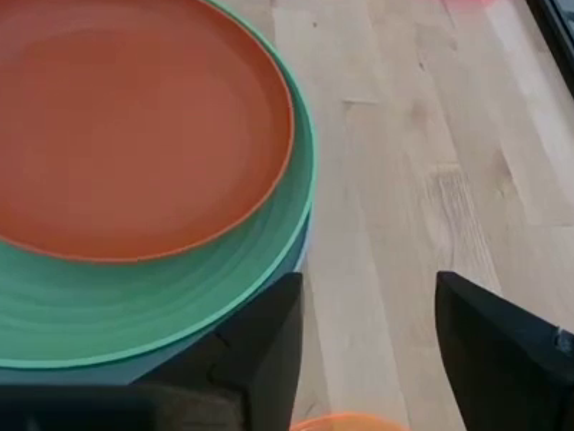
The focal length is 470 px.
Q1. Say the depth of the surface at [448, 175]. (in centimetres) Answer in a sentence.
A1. The depth is 35.3 centimetres.

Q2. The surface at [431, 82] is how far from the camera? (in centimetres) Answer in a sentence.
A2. That's 39.6 centimetres.

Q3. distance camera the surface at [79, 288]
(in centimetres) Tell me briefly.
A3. Roughly 23.3 centimetres from the viewpoint.

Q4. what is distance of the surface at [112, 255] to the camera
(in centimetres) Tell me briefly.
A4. 21.9 centimetres from the camera.

